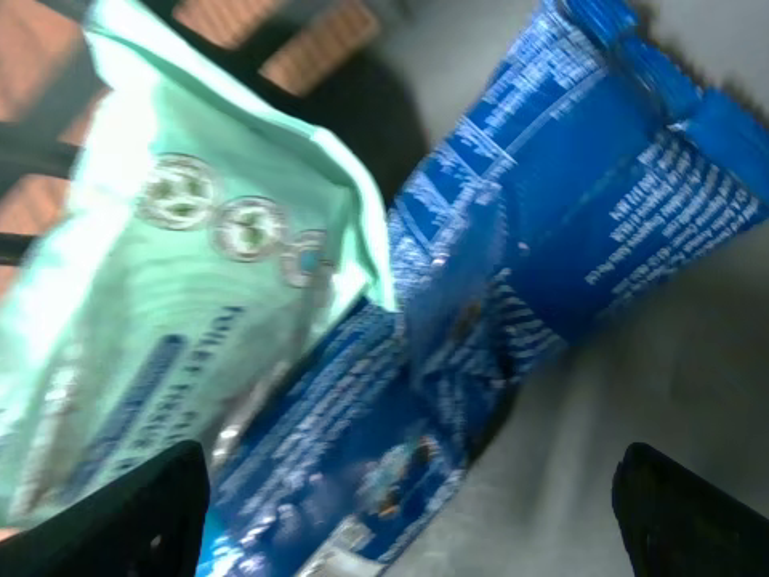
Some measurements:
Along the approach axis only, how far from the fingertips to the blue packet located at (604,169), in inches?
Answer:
~0.9 in
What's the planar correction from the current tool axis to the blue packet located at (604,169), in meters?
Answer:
right: 0.036 m / up: 0.051 m
